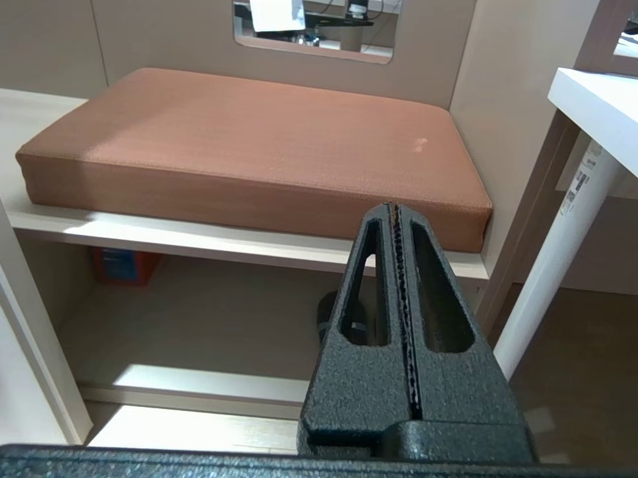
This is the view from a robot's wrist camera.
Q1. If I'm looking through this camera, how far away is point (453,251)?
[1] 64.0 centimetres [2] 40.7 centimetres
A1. 1

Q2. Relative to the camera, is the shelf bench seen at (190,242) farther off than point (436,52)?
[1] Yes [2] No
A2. 2

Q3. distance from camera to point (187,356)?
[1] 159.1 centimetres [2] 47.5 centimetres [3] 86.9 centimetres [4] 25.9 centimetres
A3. 3

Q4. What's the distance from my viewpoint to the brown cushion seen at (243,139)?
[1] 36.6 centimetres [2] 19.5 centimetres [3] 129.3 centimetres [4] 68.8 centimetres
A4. 4

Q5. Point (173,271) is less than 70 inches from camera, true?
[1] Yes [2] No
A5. 1

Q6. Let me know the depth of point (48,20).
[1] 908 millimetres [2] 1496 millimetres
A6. 1

